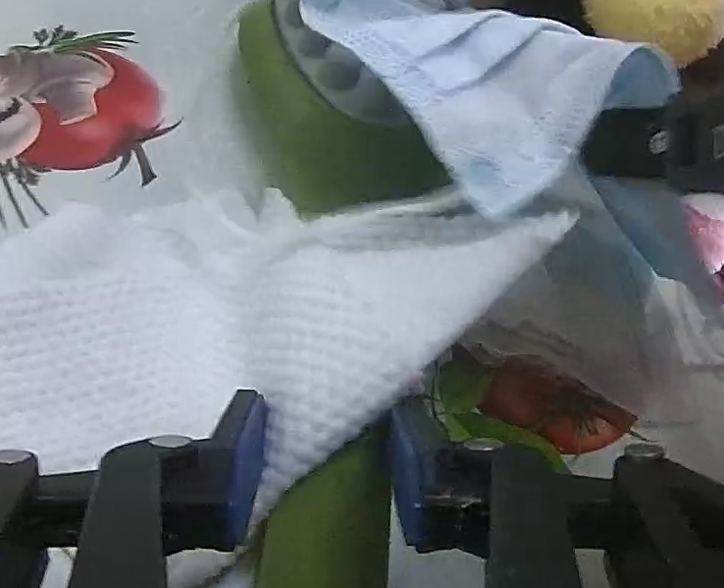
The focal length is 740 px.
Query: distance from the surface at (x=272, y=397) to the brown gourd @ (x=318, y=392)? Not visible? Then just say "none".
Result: none
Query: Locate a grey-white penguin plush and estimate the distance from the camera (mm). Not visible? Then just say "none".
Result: none
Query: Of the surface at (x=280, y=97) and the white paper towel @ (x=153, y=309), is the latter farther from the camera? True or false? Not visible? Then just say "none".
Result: false
